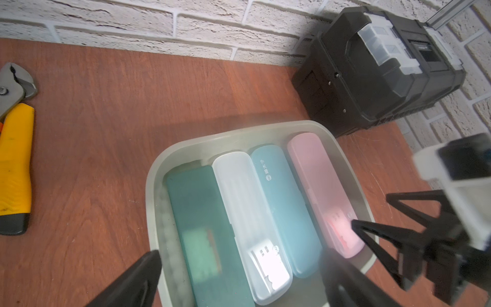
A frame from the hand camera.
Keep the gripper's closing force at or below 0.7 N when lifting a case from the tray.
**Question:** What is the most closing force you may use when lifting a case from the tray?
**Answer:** You may use at most 0.7 N.

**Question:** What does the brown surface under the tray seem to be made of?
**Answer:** Wood, or something wood-look

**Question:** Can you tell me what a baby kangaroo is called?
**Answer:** A joey

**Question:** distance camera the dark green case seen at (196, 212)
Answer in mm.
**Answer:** The dark green case seen at (196, 212) sits about 243 mm away.

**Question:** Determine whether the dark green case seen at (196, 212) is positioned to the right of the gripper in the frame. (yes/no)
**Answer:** No.

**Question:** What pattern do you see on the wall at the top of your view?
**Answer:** A brick pattern

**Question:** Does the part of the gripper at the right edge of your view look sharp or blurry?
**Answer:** It looks blurry.

